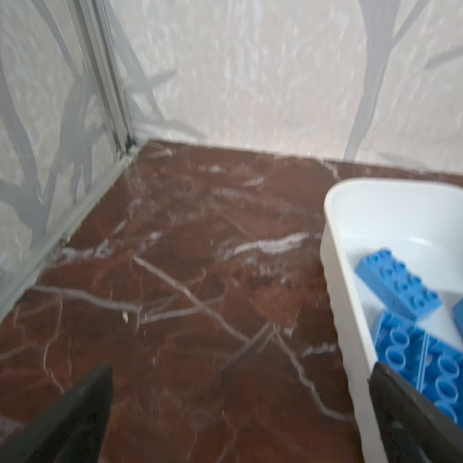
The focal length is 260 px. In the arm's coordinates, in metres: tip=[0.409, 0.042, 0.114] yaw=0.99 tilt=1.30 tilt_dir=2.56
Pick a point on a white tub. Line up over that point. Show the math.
White tub: pixel (337, 257)
Going straight down, the gripper lands at: (234, 448)
Error right in the picture ≈ 0.073 m
Error up in the picture ≈ 0.091 m
Picture right, in the arm's axes = (cos(yaw), sin(yaw)) = (cos(0.99), sin(0.99)) = (0.549, 0.836)
Picture up, in the arm's axes = (-sin(yaw), cos(yaw)) = (-0.836, 0.549)
Move = error right * picture right + error up * picture up = 0.073 * (0.549, 0.836) + 0.091 * (-0.836, 0.549) = (-0.036, 0.111) m
Goal = tip + move = (0.409, 0.042) + (-0.036, 0.111) = (0.373, 0.153) m
Length of the move = sqrt((-0.036)^2 + 0.111^2) = 0.117 m
Lined up before the move (within 0.02 m)? 0.117 >= 0.02, so no
